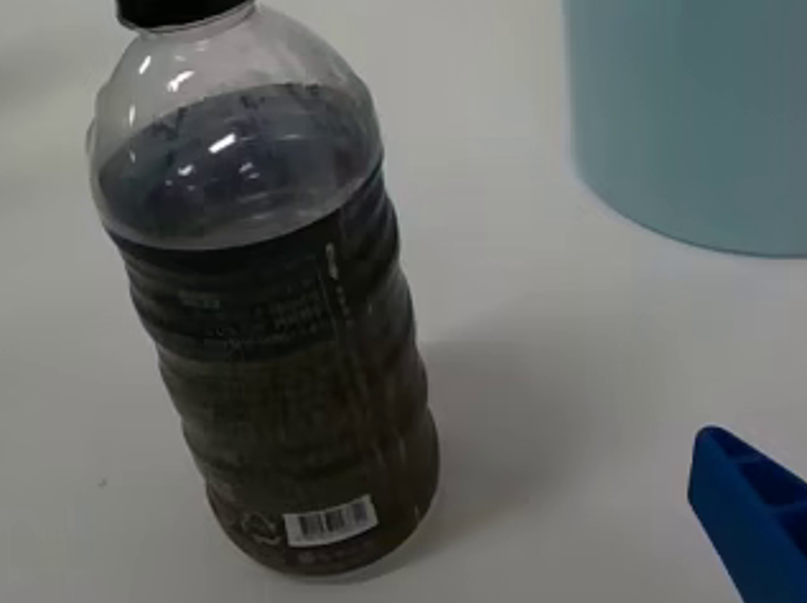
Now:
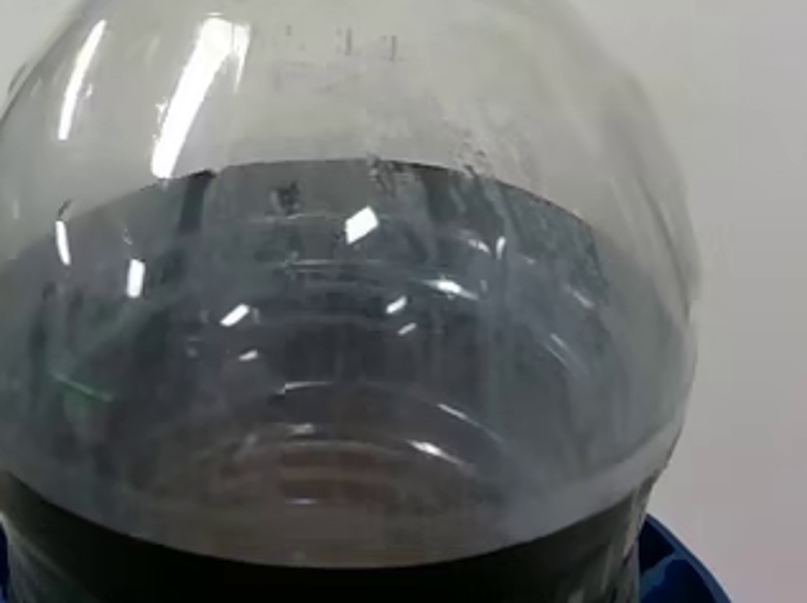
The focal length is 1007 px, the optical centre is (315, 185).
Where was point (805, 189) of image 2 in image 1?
out of view
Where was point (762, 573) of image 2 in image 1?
out of view
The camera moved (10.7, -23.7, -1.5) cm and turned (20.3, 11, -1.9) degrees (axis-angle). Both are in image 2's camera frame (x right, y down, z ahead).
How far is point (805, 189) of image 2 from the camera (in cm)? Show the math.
Match in image 1: out of view, so can't triangulate
Depth by eye: about 27.6 cm
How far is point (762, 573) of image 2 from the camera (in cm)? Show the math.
Match in image 1: out of view, so can't triangulate
Depth by eye: about 31.3 cm
